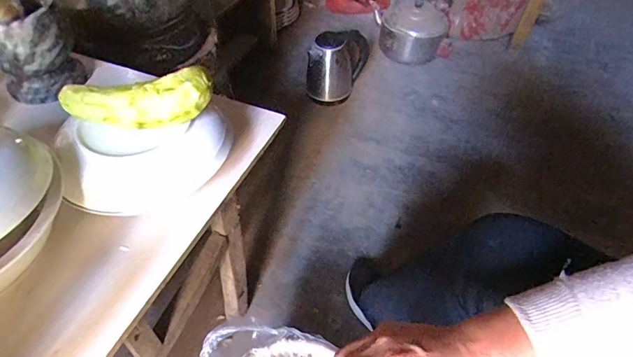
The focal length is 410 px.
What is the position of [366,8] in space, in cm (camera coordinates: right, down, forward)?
(22.0, -74.8, 180.7)

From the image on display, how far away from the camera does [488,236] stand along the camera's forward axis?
500mm

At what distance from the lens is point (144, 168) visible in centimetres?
43.1

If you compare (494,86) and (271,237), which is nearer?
(271,237)

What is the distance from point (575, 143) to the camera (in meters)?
1.358

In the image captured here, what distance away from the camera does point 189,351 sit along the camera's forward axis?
85.3 centimetres

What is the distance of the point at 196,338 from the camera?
0.868 meters

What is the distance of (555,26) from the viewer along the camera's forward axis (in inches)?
66.77

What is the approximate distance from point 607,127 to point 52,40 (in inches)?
64.54

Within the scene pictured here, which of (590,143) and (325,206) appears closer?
(325,206)

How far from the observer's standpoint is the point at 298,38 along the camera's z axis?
1600 millimetres

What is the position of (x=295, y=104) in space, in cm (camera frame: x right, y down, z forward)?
(-7.4, -25.4, 141.8)

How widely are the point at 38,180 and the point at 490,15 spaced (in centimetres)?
173.2

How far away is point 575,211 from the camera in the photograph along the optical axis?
117.9cm

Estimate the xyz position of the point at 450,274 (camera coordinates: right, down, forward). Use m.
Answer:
(0.178, 0.126, 0.544)

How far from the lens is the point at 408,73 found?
152.3 cm

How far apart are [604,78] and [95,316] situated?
6.725 feet

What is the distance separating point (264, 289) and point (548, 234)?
63.9 cm

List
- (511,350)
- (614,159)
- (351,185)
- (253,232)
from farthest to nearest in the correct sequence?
(614,159), (351,185), (253,232), (511,350)

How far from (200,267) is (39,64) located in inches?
13.61

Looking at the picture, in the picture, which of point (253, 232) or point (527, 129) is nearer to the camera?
point (253, 232)

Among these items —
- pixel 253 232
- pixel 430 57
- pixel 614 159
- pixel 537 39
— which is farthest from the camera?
pixel 537 39

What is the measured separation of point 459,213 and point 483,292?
0.634 m
